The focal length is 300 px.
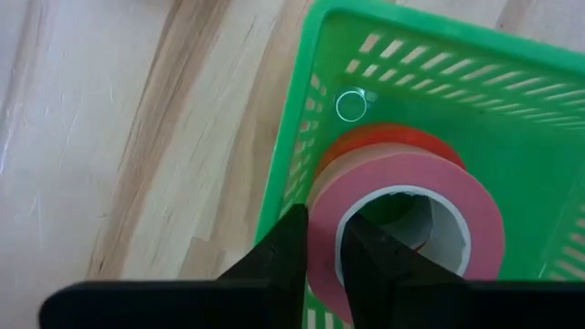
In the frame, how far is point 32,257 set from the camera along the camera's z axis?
15.3 centimetres

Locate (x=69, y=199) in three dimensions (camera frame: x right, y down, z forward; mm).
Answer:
(-115, 17, 149)

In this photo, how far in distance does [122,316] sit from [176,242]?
13.2 centimetres

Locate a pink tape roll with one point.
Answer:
(408, 224)

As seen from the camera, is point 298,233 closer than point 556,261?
Yes

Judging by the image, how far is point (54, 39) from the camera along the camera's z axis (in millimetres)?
135

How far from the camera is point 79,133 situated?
144mm

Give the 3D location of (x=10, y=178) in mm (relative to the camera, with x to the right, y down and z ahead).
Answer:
(-141, 6, 145)

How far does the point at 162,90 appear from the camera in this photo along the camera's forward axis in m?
0.143

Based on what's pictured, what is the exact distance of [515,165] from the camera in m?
0.157

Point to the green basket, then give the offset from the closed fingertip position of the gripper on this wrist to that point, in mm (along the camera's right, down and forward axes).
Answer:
(412, 63), offset (35, -59, 3)

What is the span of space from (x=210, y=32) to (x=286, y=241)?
0.112m

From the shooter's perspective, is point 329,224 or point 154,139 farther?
point 154,139

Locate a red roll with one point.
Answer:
(391, 132)

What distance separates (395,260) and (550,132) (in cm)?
14.8

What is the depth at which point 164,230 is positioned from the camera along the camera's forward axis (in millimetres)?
157

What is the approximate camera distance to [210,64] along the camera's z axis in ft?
0.469

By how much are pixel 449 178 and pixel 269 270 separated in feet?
0.213

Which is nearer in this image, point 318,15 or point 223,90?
point 318,15

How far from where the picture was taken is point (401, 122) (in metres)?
0.148
